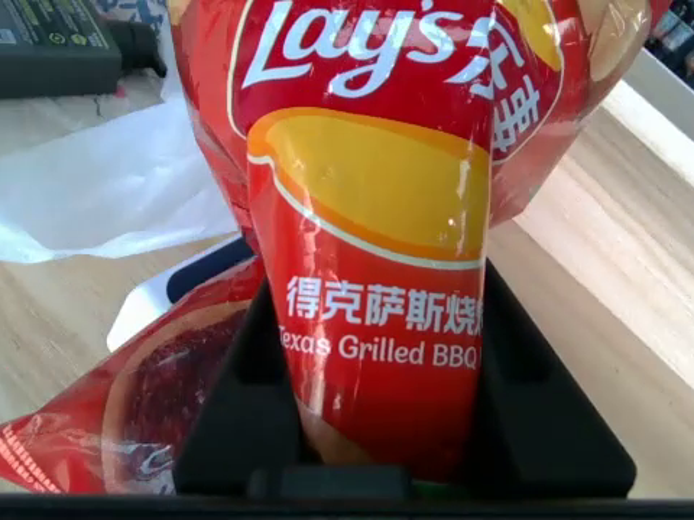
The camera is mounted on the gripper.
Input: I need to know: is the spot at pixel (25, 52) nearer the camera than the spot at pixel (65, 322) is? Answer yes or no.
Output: no
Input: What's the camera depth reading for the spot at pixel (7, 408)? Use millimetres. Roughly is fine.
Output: 193 mm
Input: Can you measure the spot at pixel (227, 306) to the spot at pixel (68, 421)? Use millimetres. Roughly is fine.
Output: 35 mm
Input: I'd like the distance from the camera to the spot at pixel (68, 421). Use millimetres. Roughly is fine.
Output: 86 mm
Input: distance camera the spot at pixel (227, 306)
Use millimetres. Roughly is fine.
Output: 98 mm
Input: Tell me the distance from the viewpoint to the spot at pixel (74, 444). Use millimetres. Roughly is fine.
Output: 85 mm
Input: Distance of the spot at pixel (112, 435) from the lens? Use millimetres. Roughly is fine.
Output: 83 mm
